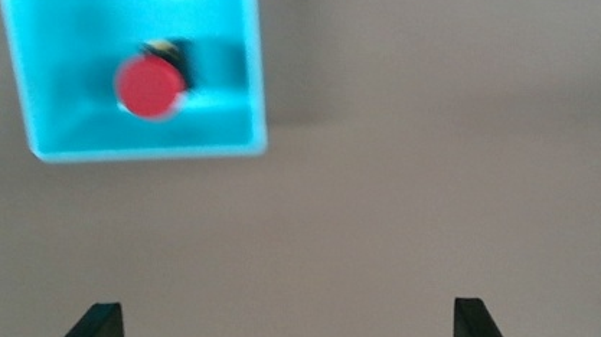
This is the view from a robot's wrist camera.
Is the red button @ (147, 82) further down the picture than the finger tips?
no
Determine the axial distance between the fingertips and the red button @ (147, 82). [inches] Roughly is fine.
7 in
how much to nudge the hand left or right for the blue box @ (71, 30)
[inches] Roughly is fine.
left by 7 in
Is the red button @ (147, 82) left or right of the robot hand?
left
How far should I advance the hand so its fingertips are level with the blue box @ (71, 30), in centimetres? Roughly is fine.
23 cm
